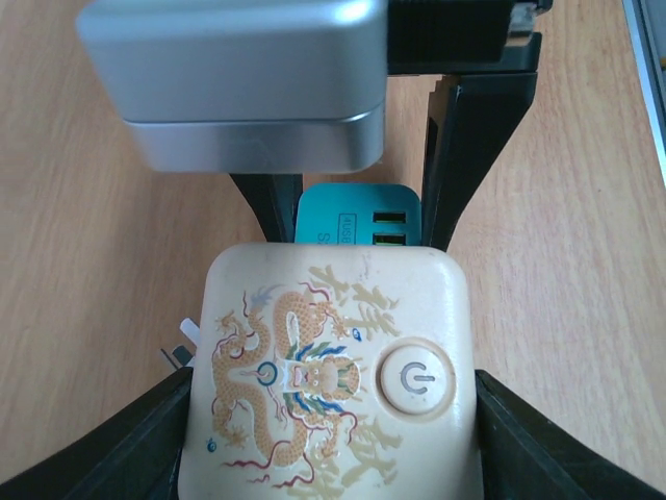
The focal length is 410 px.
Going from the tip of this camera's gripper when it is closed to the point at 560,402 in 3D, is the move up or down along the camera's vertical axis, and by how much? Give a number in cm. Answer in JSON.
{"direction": "down", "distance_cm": 3.2}

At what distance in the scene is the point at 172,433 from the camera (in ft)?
0.270

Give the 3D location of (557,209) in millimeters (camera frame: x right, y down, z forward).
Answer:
(112, -18, 198)

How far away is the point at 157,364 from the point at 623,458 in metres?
0.201

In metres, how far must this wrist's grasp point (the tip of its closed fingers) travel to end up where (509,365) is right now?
0.114

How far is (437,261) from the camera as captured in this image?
86 millimetres

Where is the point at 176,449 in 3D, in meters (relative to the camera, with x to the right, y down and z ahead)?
(-0.032, 0.042, 0.084)

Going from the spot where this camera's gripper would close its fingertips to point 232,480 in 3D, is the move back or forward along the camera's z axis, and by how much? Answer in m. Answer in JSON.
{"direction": "back", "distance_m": 0.022}

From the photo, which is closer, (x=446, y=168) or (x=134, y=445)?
(x=134, y=445)

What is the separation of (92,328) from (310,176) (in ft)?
0.419

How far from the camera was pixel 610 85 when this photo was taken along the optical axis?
0.220m

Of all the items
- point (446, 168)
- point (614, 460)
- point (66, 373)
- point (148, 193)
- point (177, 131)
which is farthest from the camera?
point (148, 193)

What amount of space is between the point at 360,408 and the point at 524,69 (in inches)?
3.15

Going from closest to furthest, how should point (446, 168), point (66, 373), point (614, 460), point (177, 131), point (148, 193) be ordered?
point (177, 131) < point (446, 168) < point (614, 460) < point (66, 373) < point (148, 193)

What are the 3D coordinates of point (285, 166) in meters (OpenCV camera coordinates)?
(-0.007, -0.013, 0.065)

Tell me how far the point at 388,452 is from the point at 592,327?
15.0cm

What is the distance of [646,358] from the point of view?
0.174 metres

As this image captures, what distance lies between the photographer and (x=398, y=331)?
3.16 inches

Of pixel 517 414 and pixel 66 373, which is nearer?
pixel 517 414

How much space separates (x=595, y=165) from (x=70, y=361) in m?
0.274

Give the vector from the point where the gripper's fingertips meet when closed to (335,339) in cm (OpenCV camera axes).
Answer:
(0.1, -1.6, -1.5)

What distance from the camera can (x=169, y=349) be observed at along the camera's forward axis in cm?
18.8

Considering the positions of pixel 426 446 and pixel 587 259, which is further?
pixel 587 259

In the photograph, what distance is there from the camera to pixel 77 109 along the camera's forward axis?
235mm

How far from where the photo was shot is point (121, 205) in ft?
0.699

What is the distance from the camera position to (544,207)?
19.9 centimetres

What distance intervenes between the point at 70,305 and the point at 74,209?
0.170ft
